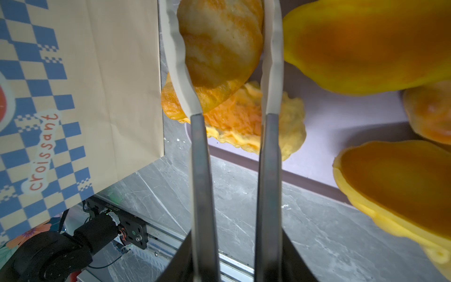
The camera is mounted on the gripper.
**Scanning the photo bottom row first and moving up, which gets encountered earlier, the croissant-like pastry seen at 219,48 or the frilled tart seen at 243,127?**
the frilled tart

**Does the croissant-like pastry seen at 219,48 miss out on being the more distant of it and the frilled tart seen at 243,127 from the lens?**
yes

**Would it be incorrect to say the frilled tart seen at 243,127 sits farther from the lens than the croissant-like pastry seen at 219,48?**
no

